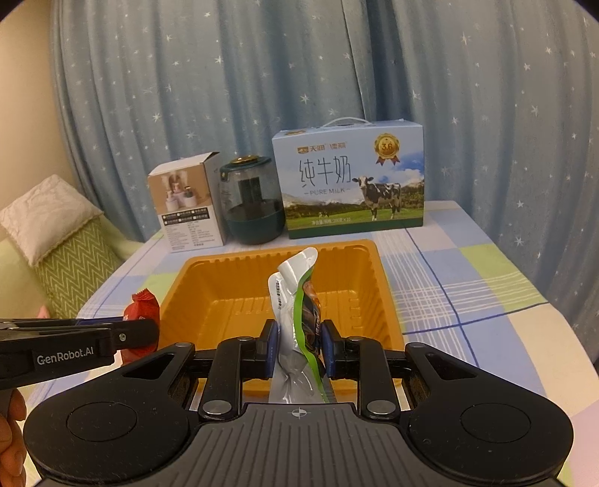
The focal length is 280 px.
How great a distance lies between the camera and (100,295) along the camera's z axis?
0.472 metres

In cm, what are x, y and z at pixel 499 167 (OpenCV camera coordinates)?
(51.1, -23.3, 55.2)

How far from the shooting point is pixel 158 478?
3.3 centimetres

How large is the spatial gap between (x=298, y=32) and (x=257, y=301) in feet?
2.362

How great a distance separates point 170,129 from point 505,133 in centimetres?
104.8

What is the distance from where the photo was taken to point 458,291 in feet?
1.158

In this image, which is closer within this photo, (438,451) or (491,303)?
(438,451)

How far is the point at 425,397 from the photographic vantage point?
0.207 feet

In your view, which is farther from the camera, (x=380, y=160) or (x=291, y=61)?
(x=291, y=61)

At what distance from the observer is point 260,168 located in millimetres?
497

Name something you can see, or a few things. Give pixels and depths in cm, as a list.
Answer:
- green cushion (71, 270): 88.7 cm
- candy (140, 305): 18.2 cm

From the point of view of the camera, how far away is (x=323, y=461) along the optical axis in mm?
42

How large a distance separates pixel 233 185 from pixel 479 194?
0.601 m

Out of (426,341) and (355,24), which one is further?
(355,24)

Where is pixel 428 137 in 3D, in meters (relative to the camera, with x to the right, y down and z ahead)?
(0.319, -0.298, 0.588)

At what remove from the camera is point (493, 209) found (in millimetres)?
614

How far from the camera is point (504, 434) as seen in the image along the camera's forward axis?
3.9 cm

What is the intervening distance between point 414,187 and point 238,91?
58.3 cm
